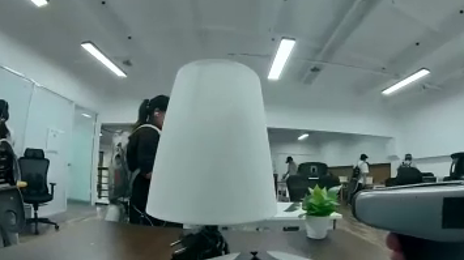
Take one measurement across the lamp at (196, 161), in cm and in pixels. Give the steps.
True span ≈ 13.2 cm
Endpoints: (153, 167), (268, 152)
Span in pixels = √((268 - 153)² + (167 - 152)²) = 116 px
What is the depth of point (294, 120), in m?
4.928
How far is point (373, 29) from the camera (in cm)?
267.6
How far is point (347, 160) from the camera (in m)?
5.518
